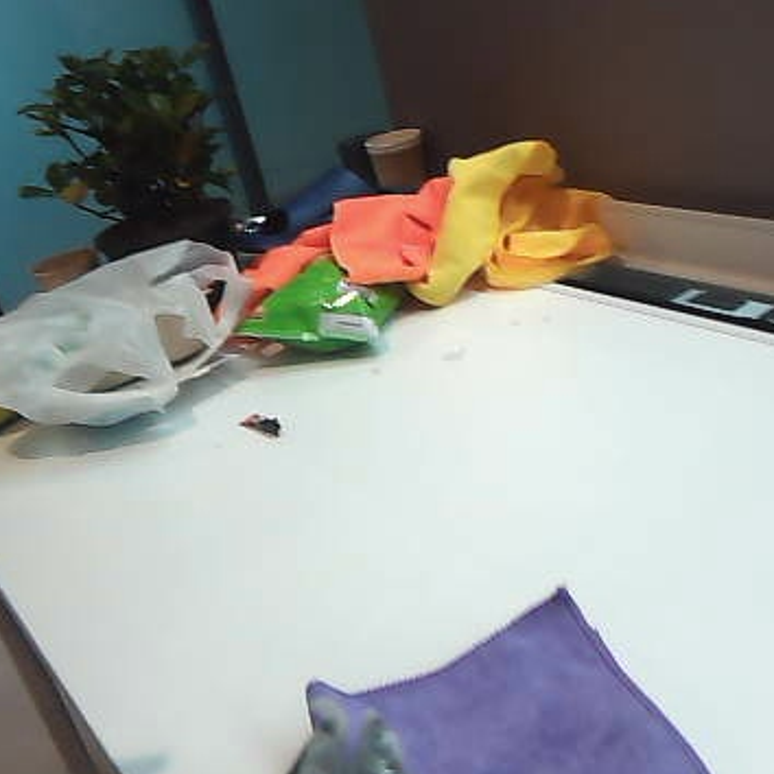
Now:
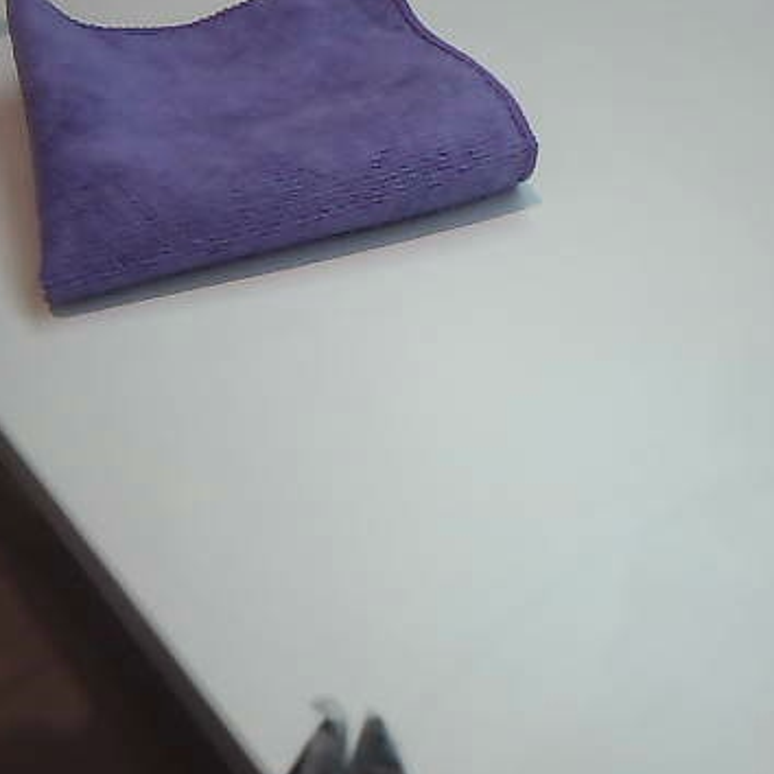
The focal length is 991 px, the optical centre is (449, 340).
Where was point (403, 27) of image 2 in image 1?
[598, 662]
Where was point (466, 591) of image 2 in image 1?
out of view
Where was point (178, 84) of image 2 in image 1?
[435, 748]
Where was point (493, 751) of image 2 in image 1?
out of view
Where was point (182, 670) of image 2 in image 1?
out of view
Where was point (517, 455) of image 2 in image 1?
out of view
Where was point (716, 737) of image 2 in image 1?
out of view
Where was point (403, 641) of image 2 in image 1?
out of view
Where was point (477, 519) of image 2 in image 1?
out of view
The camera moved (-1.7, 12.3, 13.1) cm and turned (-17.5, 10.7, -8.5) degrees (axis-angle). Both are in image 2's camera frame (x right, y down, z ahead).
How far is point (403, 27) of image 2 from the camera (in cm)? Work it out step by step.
Same point in image 1: (598, 662)
Lens distortion: small
With the camera's turn undone = (598, 662) rotated by (17.5, -10.7, 8.5) degrees = (384, 352)
Disparity in y = 352 - 27 = 325 px
Pixels from centre = 352 - 340 = 12 px
Depth = (focal length * move down - pixels from centre * move ahead) / disparity = (991 * 12.3 - 12 * 13.1) / 325 = (12189.3 - 157.2) / 325 = 12032.1 / 325 = 37.0 cm
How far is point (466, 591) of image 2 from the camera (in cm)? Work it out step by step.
Same point in image 1: out of view, so can't triangulate
Depth: about 21.4 cm
